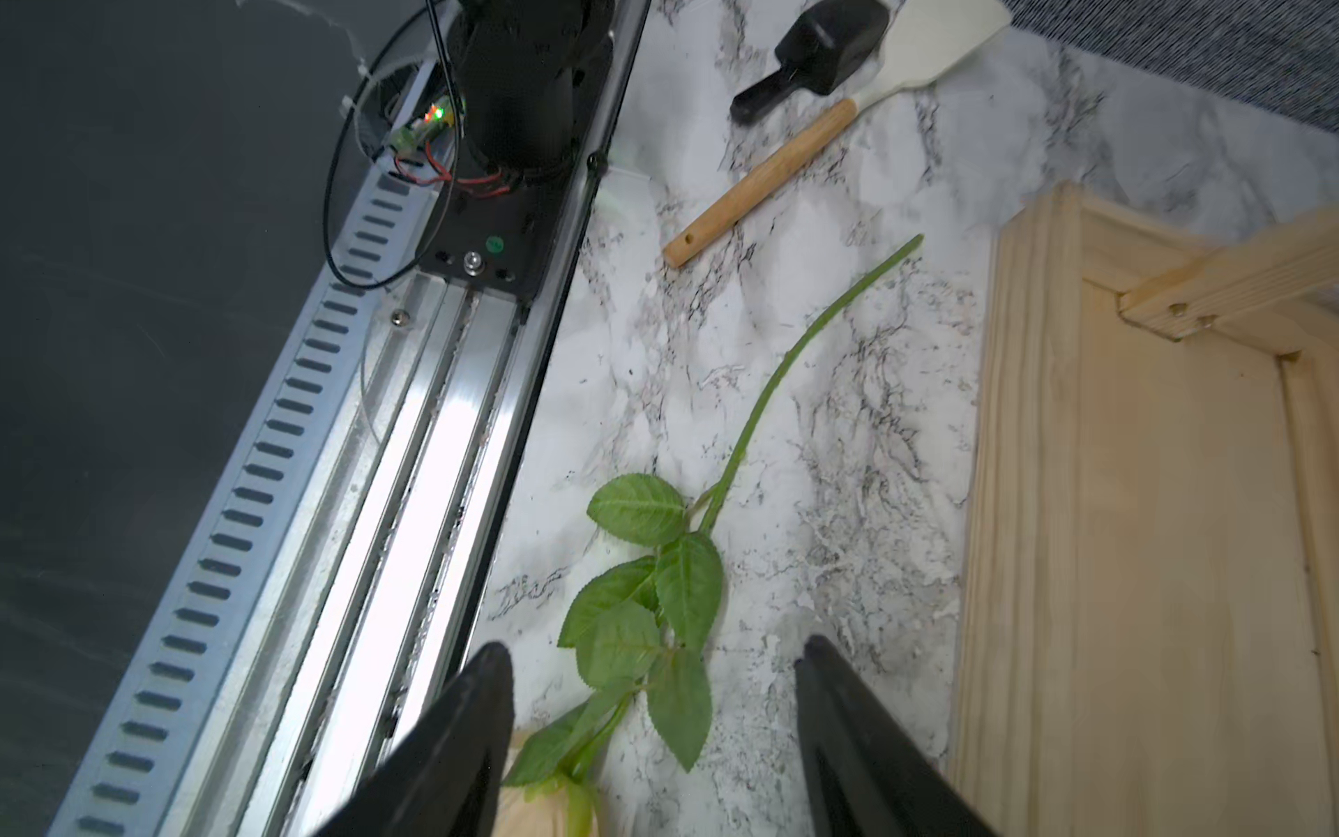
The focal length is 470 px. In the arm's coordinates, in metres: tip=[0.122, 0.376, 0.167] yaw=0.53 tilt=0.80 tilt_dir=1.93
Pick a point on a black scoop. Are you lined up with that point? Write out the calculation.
Black scoop: pixel (834, 36)
Spot straight below the gripper: (611, 620)
Offset right in the image: about 0.145 m
Offset up in the image: about 0.353 m
Image right, in the arm's axes = (cos(yaw), sin(yaw)) = (cos(0.53), sin(0.53)) = (0.863, 0.506)
Image up, in the arm's axes = (-sin(yaw), cos(yaw)) = (-0.506, 0.863)
Move = offset right * image right + offset up * image up = 0.145 * (0.863, 0.506) + 0.353 * (-0.506, 0.863) = (-0.053, 0.378) m
Target = tip + move = (0.122, 0.376) + (-0.053, 0.378) = (0.069, 0.754) m
Length of the move = sqrt((-0.053)^2 + 0.378^2) = 0.382 m
Lined up (within 0.02 m)? 0.382 >= 0.02, so no
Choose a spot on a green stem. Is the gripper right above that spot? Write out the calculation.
Green stem: pixel (858, 289)
Spot straight below the gripper: (611, 620)
Offset right in the image: about 0.156 m
Offset up in the image: about 0.182 m
Image right, in the arm's axes = (cos(yaw), sin(yaw)) = (cos(0.53), sin(0.53)) = (0.863, 0.506)
Image up, in the arm's axes = (-sin(yaw), cos(yaw)) = (-0.506, 0.863)
Move = offset right * image right + offset up * image up = 0.156 * (0.863, 0.506) + 0.182 * (-0.506, 0.863) = (0.043, 0.236) m
Target = tip + move = (0.122, 0.376) + (0.043, 0.236) = (0.165, 0.612) m
Length of the move = sqrt(0.043^2 + 0.236^2) = 0.240 m
Lined up (within 0.02 m)? 0.240 >= 0.02, so no
